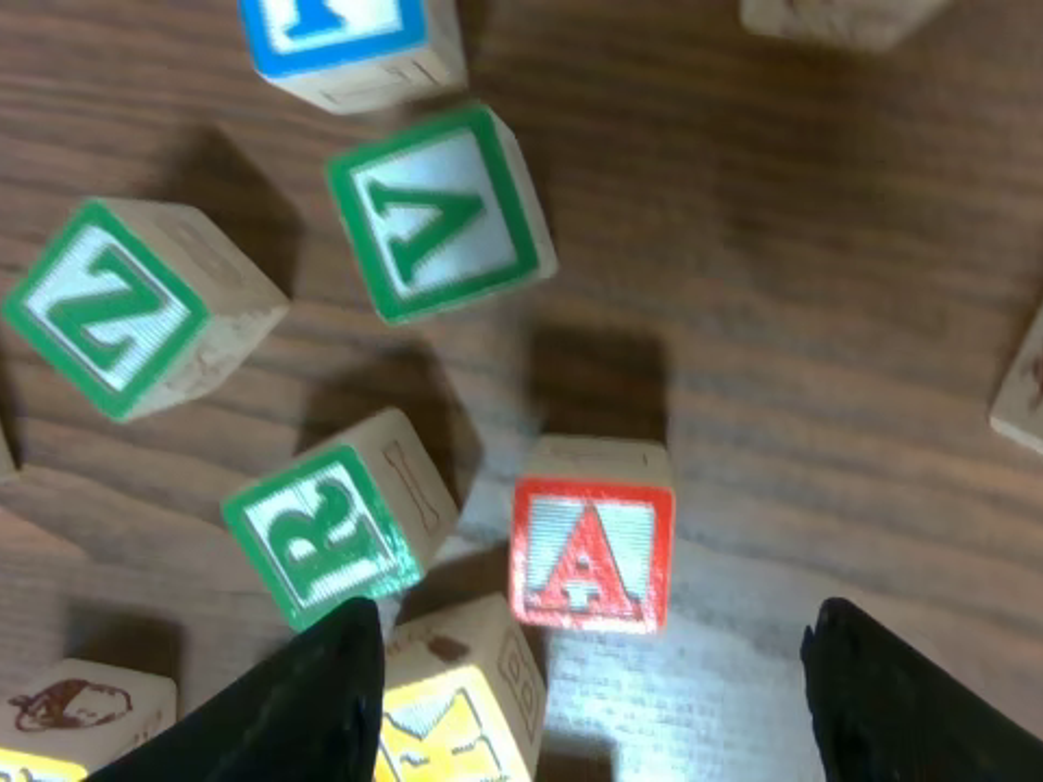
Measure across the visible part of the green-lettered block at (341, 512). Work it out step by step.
Real size: about 3.0 cm
Endpoints: (307, 453), (387, 593)
Apparent size = sqrt((387 - 307)^2 + (593 - 453)^2) = 161 px
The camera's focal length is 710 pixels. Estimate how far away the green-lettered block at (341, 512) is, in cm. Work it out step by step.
Distance = focal length * real size / apparent size = 710 * 3.0 / 161 = 13.2 cm
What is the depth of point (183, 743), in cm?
6.1
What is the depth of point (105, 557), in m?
0.167
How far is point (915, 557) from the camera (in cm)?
15.8
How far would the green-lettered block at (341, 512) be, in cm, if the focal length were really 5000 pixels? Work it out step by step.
Distance = focal length * real size / apparent size = 5000 * 3.0 / 161 = 93.2 cm
